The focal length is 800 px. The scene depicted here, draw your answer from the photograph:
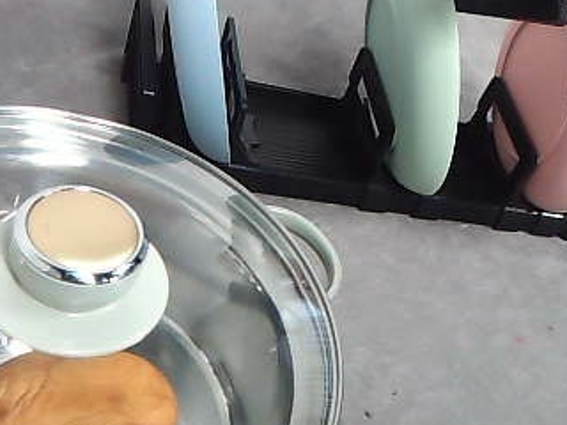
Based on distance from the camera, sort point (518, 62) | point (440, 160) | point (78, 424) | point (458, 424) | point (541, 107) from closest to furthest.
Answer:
point (78, 424), point (458, 424), point (440, 160), point (541, 107), point (518, 62)

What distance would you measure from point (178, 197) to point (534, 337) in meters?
0.333

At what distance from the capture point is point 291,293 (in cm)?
38.8

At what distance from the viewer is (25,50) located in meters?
0.651

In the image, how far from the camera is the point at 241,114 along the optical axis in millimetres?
594

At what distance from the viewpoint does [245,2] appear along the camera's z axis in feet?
2.645

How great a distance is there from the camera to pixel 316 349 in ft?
1.198

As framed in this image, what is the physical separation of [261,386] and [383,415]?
5.84 inches

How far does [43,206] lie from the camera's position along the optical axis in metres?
0.293

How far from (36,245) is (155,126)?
309 mm

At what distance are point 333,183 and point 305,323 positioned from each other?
264 millimetres

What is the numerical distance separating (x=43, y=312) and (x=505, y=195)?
1.563 ft

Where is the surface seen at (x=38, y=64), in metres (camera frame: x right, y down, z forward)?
(-0.188, -0.112, 0.643)

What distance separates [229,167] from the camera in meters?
0.599

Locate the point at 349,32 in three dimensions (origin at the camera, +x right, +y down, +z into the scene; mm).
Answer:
(68, -182, 833)

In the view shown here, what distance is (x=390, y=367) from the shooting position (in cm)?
54.4

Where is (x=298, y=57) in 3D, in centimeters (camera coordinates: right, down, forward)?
(1.5, -14.5, 77.2)

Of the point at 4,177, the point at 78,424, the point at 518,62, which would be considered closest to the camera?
the point at 78,424

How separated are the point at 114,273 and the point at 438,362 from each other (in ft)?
1.097

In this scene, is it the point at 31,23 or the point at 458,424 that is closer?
the point at 458,424

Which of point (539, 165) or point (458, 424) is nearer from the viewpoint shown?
point (458, 424)

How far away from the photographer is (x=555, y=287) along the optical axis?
659 millimetres

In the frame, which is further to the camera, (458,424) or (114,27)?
(114,27)
